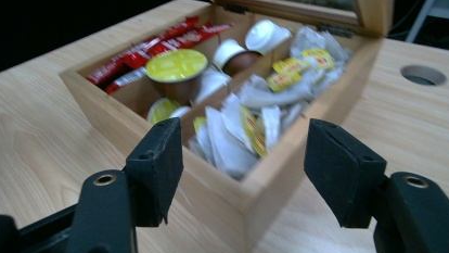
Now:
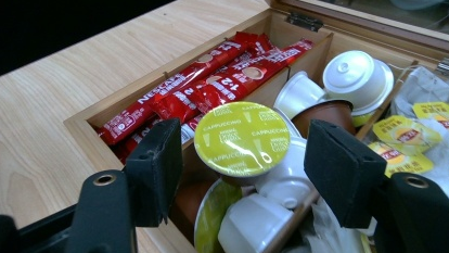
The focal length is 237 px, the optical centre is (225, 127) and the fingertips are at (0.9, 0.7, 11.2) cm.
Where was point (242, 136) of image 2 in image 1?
[175, 64]
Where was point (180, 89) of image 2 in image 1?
[141, 49]
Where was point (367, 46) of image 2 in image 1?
[275, 19]
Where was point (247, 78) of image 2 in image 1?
[187, 40]
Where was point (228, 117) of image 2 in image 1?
[168, 57]
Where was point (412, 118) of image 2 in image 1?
[300, 59]
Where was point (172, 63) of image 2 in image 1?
[137, 37]
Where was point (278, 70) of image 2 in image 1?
[210, 35]
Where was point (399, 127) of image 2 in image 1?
[290, 64]
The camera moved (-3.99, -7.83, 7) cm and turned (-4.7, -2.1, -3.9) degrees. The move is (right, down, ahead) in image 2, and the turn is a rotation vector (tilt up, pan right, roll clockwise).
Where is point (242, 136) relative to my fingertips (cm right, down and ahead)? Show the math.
Match in image 1: (175, 64)
Lens distortion: small
Corrected for the turn = (175, 64) rotated by (4.7, 2.1, 3.9) degrees = (188, 40)
Disparity in y = 40 - 136 = -96 px
Pixels from centre = 40 - 127 = -87 px
Depth = (focal length × move down - pixels from centre × move ahead) / disparity = (237 × (-7.83) - (-87) × 7) / (-96) = (-1855.71 - (-609)) / (-96) = -1246.71 / (-96) = 13.0 cm
Right of the camera = (x - centre x) × depth / focal length = (242 - 225) × 13.0 / 237 = 0.9 cm
Down from the camera = (y - centre y) × depth / focal length = (136 - 127) × 13.0 / 237 = 0.5 cm
From the fingertips = (right, down, depth) - fingertips = (0.9, 0.5, 13.0) - (0.9, 0.7, 11.2) = (0.0, -0.2, 1.8) cm
Between the fingers? no
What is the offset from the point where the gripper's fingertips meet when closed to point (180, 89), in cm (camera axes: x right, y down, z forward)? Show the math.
Match in image 1: (141, 49)
Lens distortion: small
Corrected for the turn = (141, 49) rotated by (4.7, 2.1, 3.9) degrees = (154, 22)
Disparity in y = 22 - 89 = -67 px
Pixels from centre = 22 - 127 = -105 px
Depth = (focal length × move down - pixels from centre × move ahead) / disparity = (237 × (-7.83) - (-105) × 7) / (-67) = (-1855.71 - (-735)) / (-67) = -1120.71 / (-67) = 16.7 cm
Right of the camera = (x - centre x) × depth / focal length = (180 - 225) × 16.7 / 237 = -3.2 cm
Down from the camera = (y - centre y) × depth / focal length = (89 - 127) × 16.7 / 237 = -2.7 cm
From the fingertips = (right, down, depth) - fingertips = (-3.2, -2.7, 16.7) - (0.9, 0.7, 11.2) = (-4.1, -3.4, 5.5) cm
Between the fingers? no
